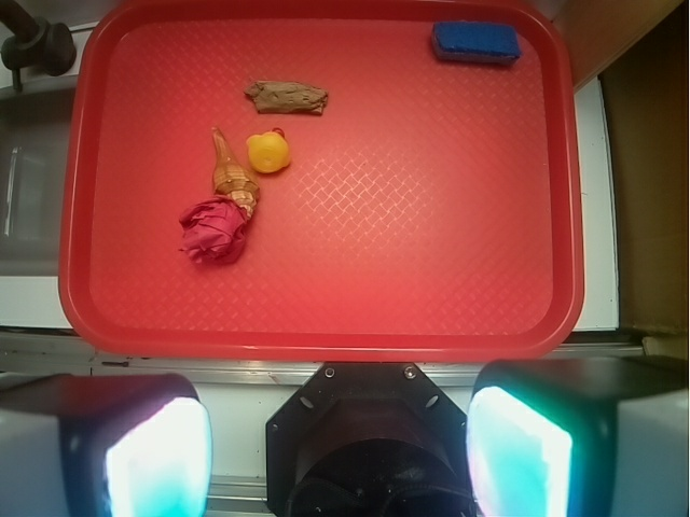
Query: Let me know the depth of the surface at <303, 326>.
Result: ~281 mm
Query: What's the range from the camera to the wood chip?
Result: ~287 mm
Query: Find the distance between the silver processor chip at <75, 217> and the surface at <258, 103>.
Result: Silver processor chip not visible
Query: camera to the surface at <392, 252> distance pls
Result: ~285 mm
